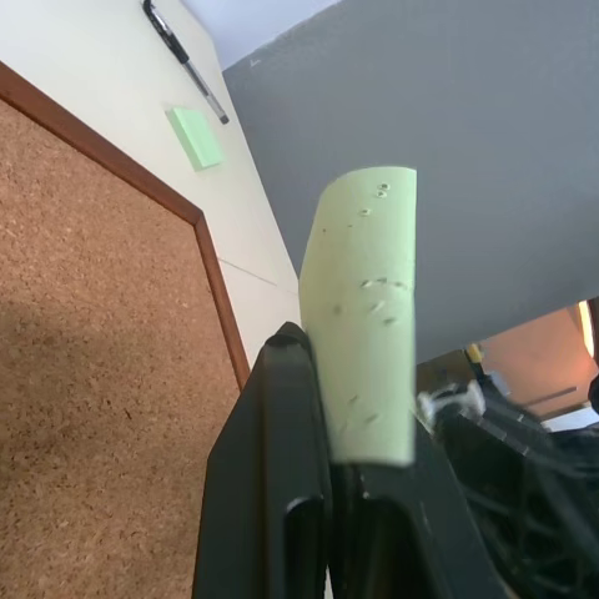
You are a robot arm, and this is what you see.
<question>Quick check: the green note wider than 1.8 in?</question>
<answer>No.</answer>
